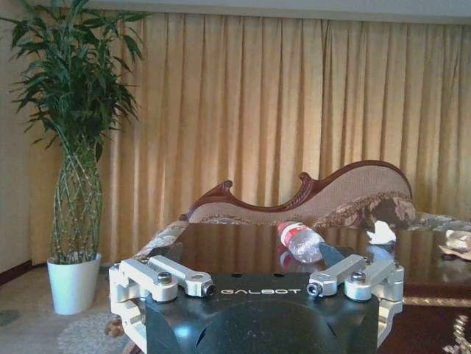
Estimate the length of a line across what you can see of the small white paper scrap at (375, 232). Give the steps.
Real span ≈ 5.9 cm
Edge pixels: (368, 235), (390, 229)
Apparent span = √((390 − 368)² + (235 − 229)²) = 23 px
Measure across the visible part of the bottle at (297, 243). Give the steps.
Real span ≈ 7.2 cm
Edge pixels: (291, 253), (309, 227)
Apparent span = √((309 − 291)² + (253 − 227)²) = 32 px
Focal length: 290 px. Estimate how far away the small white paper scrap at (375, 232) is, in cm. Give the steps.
Distance from the camera = focal length × real span ÷ apparent span = 290 × 5.9 ÷ 23 = 74.4 cm
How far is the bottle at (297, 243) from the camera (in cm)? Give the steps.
Distance from the camera = focal length × real span ÷ apparent span = 290 × 7.2 ÷ 32 = 65.2 cm
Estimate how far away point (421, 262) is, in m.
0.628
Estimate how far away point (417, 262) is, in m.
0.628
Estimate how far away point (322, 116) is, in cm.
263.3
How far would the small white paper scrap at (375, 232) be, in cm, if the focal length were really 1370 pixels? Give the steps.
Distance from the camera = focal length × real span ÷ apparent span = 1370 × 5.9 ÷ 23 = 351.4 cm
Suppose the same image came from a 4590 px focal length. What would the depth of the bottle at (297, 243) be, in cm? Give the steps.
Distance from the camera = focal length × real span ÷ apparent span = 4590 × 7.2 ÷ 32 = 1032.8 cm
